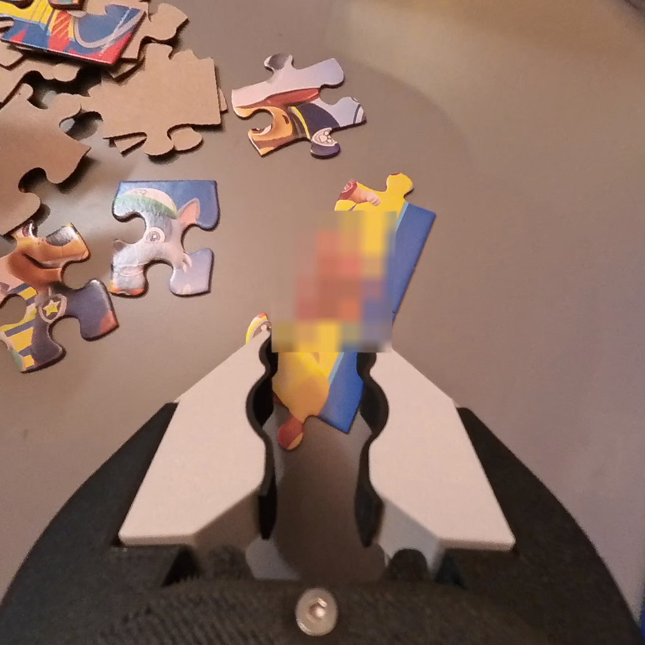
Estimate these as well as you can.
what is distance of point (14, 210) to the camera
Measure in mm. 172mm.
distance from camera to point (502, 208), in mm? 184mm.
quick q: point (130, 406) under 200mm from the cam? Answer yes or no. Yes.
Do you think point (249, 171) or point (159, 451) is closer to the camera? Point (159, 451).
